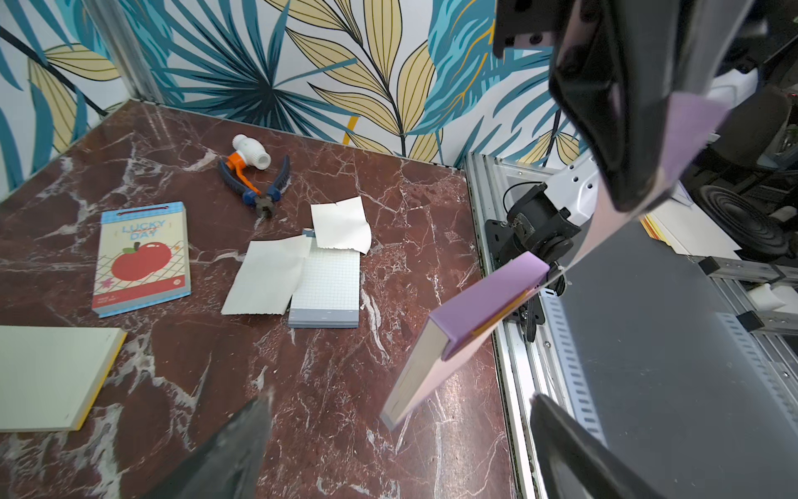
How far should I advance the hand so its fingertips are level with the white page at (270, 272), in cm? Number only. 27.1
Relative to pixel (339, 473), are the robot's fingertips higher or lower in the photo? higher
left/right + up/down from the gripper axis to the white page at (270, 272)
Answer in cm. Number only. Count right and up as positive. [-17.9, -11.7]
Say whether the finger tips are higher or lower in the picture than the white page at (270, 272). lower
